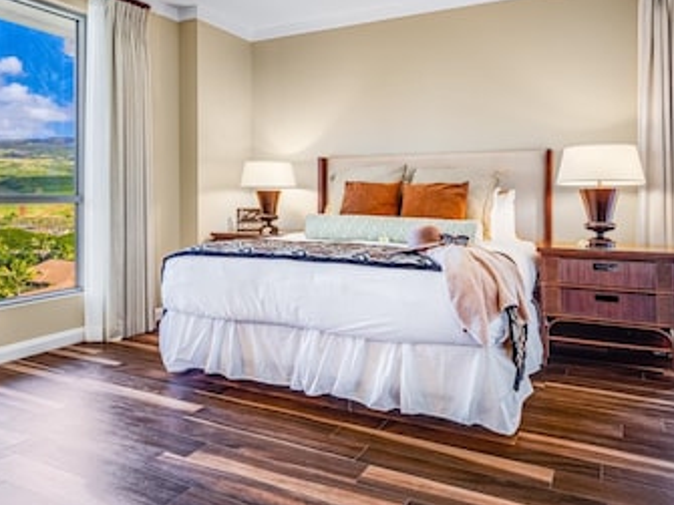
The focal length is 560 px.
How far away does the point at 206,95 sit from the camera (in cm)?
442

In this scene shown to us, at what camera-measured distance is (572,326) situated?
12.4ft

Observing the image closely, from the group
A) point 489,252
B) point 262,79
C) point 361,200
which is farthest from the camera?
point 262,79

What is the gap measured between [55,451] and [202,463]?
60cm

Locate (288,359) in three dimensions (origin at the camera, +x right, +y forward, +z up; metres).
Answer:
(-0.24, 2.87, -0.52)

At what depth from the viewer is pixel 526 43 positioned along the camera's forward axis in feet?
12.5

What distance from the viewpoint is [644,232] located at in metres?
3.52

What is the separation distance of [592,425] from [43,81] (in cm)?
384

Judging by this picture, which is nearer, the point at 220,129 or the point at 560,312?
the point at 560,312

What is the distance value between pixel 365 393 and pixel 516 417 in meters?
0.67

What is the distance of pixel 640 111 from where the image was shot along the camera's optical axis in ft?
11.4

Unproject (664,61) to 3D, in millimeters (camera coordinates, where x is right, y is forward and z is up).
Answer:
(2036, 3333, 1194)

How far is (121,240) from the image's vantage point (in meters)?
3.91

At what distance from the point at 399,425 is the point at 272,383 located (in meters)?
0.74

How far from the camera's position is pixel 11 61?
3.49 meters

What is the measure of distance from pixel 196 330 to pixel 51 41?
2336 millimetres

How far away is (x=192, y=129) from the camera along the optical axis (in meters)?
4.37

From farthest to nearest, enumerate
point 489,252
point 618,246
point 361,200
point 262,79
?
point 262,79, point 361,200, point 618,246, point 489,252

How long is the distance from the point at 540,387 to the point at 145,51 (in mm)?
3438

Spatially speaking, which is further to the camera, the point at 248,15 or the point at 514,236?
the point at 248,15

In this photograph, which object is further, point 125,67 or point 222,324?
point 125,67

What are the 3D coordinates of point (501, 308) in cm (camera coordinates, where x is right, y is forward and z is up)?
(70, 240, -23)

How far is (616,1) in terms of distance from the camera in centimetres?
351
